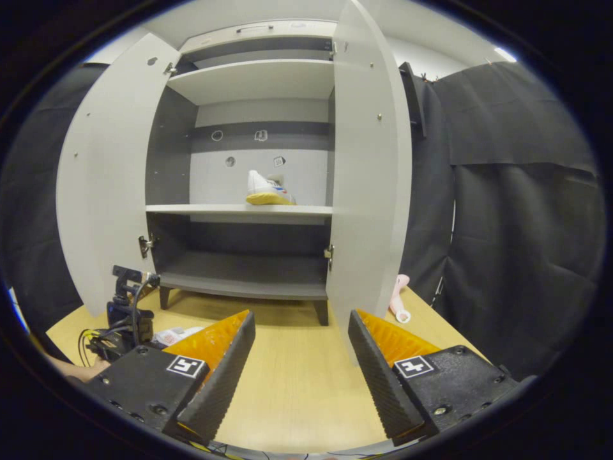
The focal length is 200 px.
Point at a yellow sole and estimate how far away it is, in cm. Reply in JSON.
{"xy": [260, 199], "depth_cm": 39.4}
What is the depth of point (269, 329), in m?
0.455
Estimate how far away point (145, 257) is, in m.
0.408
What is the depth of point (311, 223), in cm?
67.1
